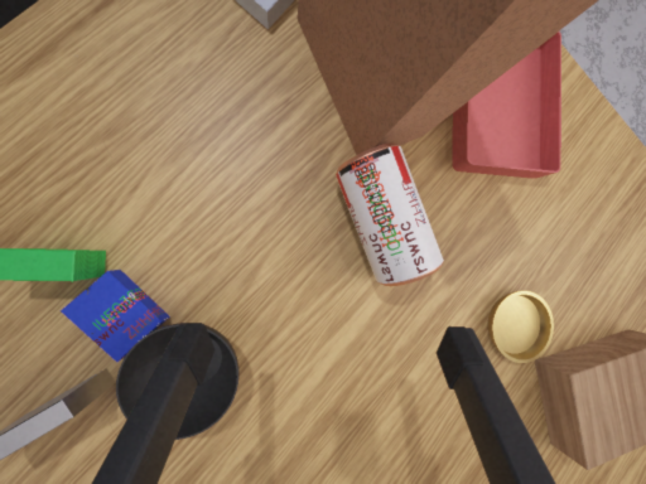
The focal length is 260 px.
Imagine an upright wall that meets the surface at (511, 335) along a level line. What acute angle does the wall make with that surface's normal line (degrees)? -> 0
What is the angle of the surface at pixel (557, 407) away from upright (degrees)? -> 0
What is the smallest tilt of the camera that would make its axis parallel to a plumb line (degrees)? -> 10
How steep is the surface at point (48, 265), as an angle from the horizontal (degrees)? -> 0
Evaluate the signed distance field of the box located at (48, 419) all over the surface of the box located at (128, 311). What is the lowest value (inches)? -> 0.8
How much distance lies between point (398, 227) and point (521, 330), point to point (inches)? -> 9.1
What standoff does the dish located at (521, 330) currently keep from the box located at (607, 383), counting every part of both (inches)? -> 0.5
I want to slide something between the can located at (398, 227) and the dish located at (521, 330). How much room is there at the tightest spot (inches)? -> 4.2
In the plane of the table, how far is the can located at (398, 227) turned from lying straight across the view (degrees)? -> 68
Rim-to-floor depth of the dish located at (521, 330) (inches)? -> 0.4
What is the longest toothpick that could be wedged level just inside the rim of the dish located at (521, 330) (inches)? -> 3.0
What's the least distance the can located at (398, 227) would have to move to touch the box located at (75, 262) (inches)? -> 8.8
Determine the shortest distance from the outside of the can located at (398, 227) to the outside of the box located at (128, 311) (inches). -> 7.7
